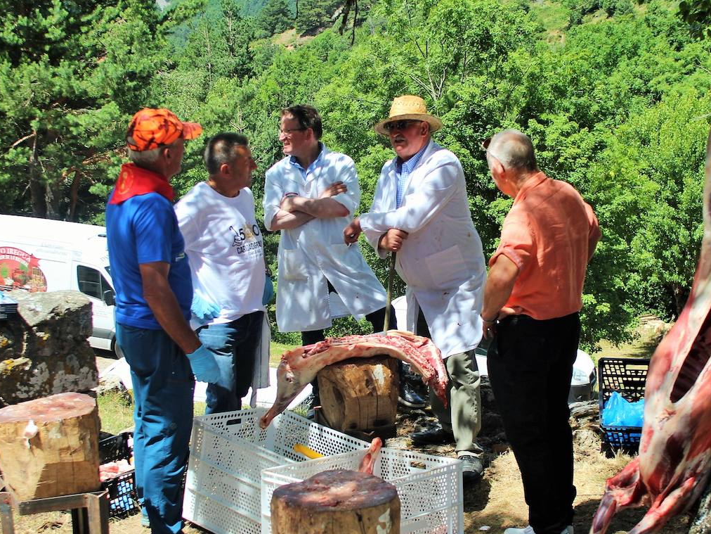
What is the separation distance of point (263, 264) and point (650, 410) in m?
2.78

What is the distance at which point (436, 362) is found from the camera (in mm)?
4715

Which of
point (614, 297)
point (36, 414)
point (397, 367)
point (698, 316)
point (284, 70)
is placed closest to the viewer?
point (698, 316)

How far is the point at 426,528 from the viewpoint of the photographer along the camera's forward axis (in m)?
3.71

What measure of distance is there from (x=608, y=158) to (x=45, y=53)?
16046mm

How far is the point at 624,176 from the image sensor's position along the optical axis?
20404mm

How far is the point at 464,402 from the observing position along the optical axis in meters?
4.90

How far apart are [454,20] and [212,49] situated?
3929cm

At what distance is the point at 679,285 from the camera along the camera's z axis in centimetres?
2182

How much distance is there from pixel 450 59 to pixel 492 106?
547 cm

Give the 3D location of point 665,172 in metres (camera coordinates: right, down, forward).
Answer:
(8.61, -2.61, 22.05)

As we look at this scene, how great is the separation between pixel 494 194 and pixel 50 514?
17387mm

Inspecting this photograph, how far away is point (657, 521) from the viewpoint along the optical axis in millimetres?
2830

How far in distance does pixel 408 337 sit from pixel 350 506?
2.21 metres

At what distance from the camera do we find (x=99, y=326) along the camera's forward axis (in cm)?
1523

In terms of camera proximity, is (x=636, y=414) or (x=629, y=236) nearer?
(x=636, y=414)

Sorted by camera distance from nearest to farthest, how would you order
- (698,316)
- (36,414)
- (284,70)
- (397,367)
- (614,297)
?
1. (698,316)
2. (36,414)
3. (397,367)
4. (614,297)
5. (284,70)

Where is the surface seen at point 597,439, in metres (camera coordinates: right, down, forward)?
(1.65, 1.17, 5.37)

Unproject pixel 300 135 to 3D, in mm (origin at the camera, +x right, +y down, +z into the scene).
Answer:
(-373, -892, 5496)

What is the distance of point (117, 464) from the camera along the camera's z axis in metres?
5.14

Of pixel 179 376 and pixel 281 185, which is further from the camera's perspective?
pixel 281 185

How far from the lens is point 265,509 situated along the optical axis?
12.2 feet

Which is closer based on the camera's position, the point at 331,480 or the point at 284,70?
the point at 331,480
